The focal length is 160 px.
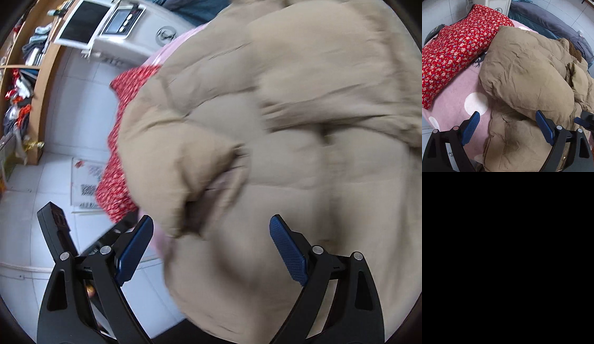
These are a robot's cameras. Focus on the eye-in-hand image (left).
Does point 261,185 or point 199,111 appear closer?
point 261,185

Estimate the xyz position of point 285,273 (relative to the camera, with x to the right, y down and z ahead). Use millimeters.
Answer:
(70, 95, 120)

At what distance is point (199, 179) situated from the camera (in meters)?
0.186

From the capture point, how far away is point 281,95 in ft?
0.478

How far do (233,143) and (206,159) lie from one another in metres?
0.035

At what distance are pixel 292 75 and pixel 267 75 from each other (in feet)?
0.097

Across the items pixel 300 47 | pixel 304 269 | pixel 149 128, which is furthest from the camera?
pixel 149 128

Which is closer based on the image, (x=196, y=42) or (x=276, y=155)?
(x=276, y=155)

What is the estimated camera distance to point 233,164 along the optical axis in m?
0.171

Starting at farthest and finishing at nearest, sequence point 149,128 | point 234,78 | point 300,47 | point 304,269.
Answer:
point 149,128 → point 234,78 → point 300,47 → point 304,269

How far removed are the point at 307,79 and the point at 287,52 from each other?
0.040m

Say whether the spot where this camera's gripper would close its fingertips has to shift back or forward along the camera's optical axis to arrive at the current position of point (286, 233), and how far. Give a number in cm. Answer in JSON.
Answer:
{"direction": "back", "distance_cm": 4.2}

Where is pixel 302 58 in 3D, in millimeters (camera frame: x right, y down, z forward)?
(95, -119, 118)

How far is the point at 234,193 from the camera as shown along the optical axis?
0.534ft

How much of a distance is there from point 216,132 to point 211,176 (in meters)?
0.054

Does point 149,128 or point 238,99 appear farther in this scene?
point 149,128

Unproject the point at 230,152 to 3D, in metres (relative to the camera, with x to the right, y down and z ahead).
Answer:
(0.021, -0.022, 0.171)

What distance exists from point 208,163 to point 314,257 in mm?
142

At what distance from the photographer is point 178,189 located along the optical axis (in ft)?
0.603

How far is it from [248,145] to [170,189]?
0.100 m

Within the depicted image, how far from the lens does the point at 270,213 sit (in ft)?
0.464

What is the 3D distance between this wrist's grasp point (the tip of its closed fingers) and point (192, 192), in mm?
65

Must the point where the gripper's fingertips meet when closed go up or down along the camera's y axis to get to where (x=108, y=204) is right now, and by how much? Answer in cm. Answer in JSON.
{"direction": "down", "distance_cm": 6.5}

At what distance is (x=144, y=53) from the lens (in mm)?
665

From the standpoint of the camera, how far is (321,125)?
0.465 feet

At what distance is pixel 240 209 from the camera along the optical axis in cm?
16.0

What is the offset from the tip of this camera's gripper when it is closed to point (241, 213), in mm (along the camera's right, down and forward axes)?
(30, 4, 30)
